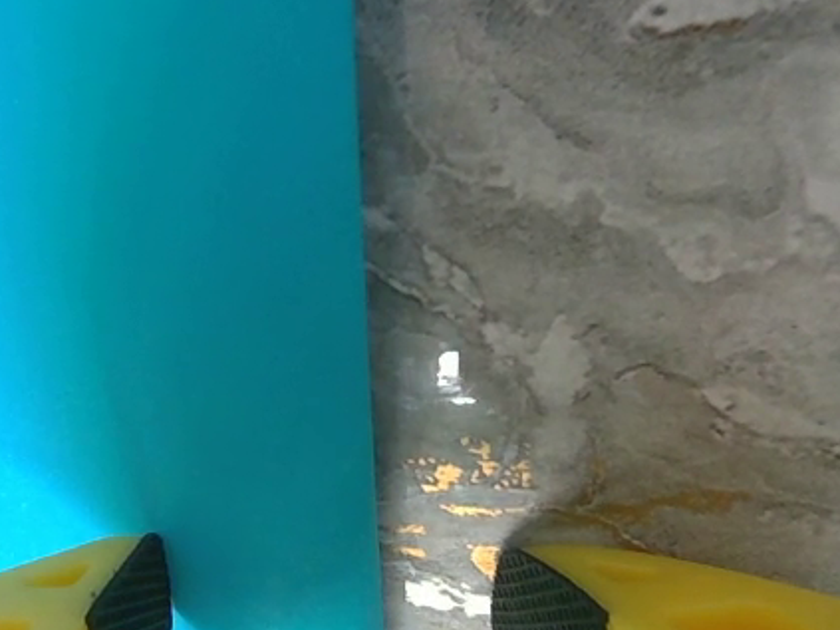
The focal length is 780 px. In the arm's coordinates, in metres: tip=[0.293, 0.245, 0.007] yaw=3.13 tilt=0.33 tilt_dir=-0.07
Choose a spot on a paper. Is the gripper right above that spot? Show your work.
Paper: pixel (58, 191)
Going straight down, the gripper lands at: (352, 553)
Error right in the image ≈ -0.033 m
Error up in the image ≈ 0.044 m
Image right, in the arm's axes = (cos(yaw), sin(yaw)) = (cos(3.13), sin(3.13)) = (-1.000, 0.012)
Image up, in the arm's axes = (-sin(yaw), cos(yaw)) = (-0.012, -1.000)
Move = error right × image right + error up × image up = -0.033 × (-1.000, 0.012) + 0.044 × (-0.012, -1.000) = (0.032, -0.044) m
Goal = tip + move = (0.293, 0.245) + (0.032, -0.044) = (0.325, 0.201) m
Length of the move = √(0.032² + (-0.044)²) = 0.054 m
Lined up (within 0.02 m)? 0.054 ≥ 0.02, so no
